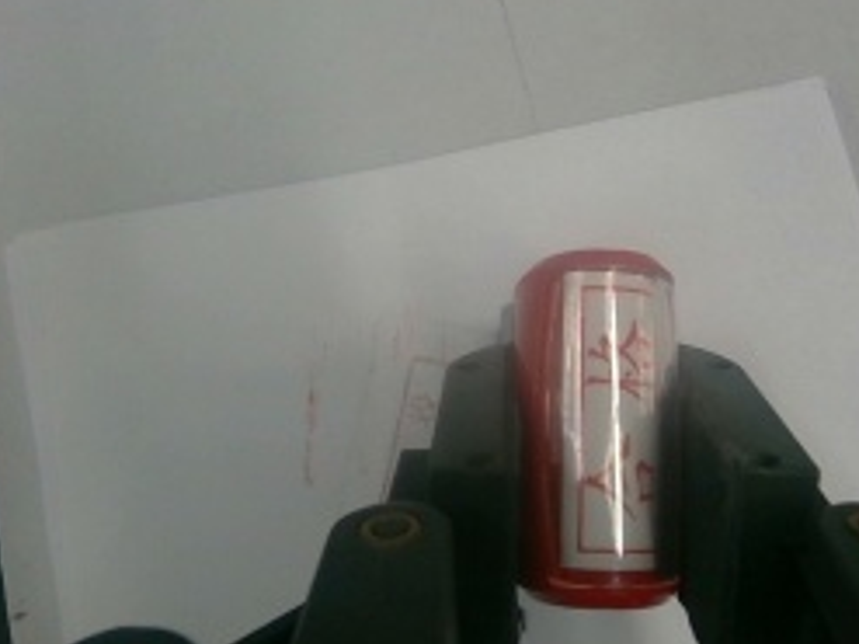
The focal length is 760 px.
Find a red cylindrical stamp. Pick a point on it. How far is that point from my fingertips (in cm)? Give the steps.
Where the fingertips would meet: pixel (580, 412), depth ≈ 11.2 cm
Red cylindrical stamp: pixel (596, 308), depth ≈ 9.5 cm
Forward = object depth − fingertip depth = 9.5 − 11.2 = -1.7 cm
Right of the fingertips ≈ 0.1 cm
Down from the fingertips ≈ -1.4 cm
Total distance = √(forward² + right² + down²) = √((-1.7)² + 0.1² + (-1.4)²) = 2.2 cm
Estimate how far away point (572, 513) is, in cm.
8.9
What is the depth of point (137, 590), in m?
0.12
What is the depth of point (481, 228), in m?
0.14
